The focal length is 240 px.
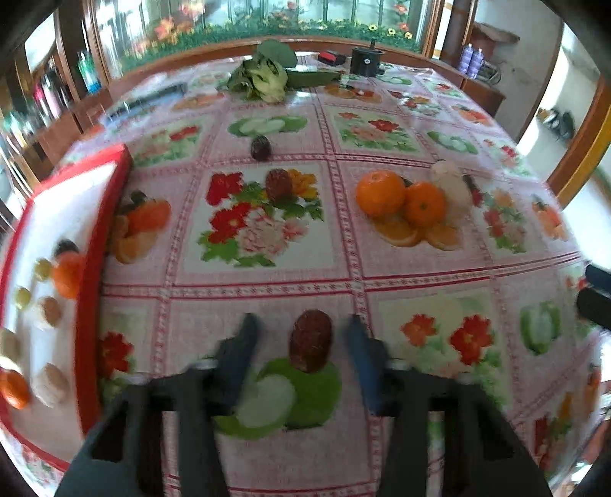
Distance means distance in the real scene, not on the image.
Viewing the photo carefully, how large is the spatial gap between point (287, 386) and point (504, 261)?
20.2cm

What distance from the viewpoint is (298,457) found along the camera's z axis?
0.089 m

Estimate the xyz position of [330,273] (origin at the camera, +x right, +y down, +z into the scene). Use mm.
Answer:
(16, 9, 143)

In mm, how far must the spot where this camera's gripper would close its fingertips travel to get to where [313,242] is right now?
51

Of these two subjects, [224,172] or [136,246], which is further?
[224,172]

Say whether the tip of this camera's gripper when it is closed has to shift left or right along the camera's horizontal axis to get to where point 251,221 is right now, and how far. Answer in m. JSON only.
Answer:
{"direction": "left", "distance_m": 0.036}

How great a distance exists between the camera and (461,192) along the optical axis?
0.150 meters

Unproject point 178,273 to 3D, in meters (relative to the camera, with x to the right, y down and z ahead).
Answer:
(-0.082, 0.009, 0.139)

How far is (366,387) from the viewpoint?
0.076 metres

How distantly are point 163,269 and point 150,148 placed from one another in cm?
18.0

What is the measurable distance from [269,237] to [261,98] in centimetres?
23.3

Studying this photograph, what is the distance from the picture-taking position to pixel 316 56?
1.309 ft

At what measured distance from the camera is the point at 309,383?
111 mm

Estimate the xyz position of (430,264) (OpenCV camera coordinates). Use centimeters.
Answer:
(9.0, 0.4, 14.9)

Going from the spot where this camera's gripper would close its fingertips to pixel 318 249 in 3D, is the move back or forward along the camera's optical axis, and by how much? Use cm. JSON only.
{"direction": "forward", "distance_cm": 2.0}

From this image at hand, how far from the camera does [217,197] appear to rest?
0.562 ft

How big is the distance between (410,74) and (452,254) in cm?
49.9

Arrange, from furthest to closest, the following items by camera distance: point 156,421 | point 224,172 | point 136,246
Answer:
point 224,172
point 136,246
point 156,421

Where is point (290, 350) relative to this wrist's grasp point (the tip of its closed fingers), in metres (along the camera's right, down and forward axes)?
(-0.006, 0.010, -0.021)

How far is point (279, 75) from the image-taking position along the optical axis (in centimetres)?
24.1

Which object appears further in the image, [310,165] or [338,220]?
[310,165]

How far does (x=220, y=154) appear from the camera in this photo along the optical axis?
20.0 cm

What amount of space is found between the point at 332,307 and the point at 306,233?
2.09 inches

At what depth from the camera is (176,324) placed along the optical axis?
0.122 metres

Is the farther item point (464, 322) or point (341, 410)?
point (464, 322)

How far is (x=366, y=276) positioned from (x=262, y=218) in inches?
3.19

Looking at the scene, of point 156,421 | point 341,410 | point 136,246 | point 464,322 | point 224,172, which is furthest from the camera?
point 224,172
